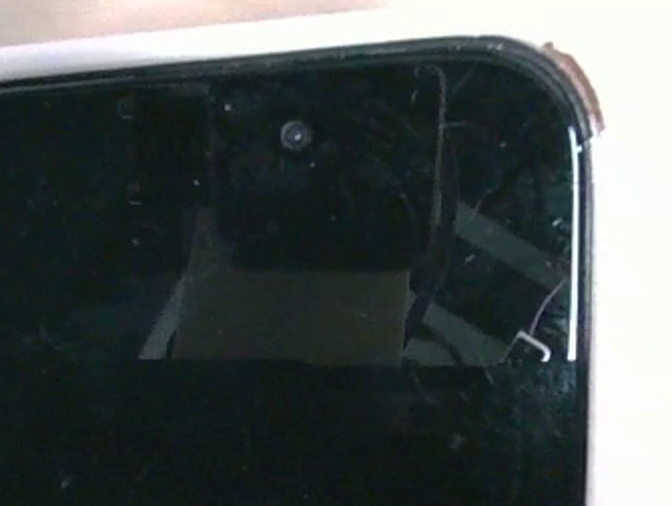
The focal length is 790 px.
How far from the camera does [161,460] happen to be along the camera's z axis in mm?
77

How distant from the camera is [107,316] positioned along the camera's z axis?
7.5 cm

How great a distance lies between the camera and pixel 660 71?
0.356ft

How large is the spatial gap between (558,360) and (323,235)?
0.084 ft

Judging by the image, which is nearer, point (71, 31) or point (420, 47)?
point (420, 47)

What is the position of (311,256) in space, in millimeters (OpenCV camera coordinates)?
(-2, 0, 76)

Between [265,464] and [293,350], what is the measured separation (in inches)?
0.48

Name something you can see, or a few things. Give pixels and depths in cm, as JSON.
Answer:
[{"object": "phone", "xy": [245, 448], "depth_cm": 7.7}]

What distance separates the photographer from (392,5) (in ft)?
0.34

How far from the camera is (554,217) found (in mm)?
76

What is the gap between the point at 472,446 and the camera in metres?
0.08

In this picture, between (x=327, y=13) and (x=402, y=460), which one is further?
(x=327, y=13)

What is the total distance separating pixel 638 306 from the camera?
0.11 meters

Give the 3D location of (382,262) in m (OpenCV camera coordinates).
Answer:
(0.004, 0.001, 0.076)

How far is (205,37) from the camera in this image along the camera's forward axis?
73mm

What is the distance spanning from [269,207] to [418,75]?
0.059 ft
